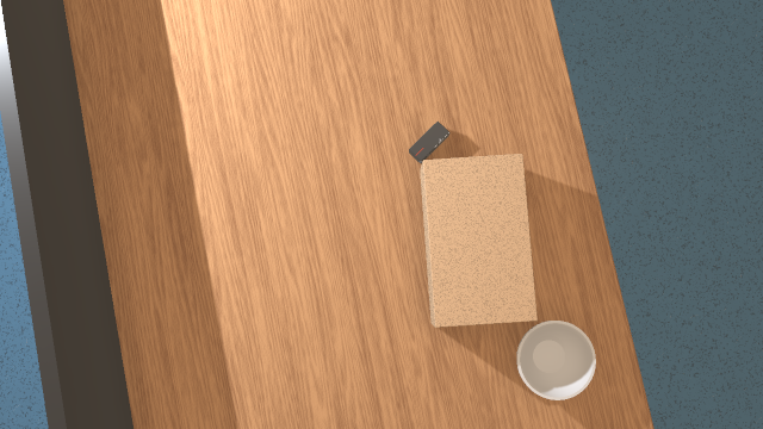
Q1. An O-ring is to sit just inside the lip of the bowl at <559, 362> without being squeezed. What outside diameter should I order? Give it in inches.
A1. 3.8 inches.

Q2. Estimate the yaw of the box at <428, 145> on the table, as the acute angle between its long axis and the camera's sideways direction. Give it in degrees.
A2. 45°.

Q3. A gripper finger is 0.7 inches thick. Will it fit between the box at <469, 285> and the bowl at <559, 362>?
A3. No.

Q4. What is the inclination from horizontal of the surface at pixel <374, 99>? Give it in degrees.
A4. 0°.

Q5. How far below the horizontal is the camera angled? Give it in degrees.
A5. 84°.

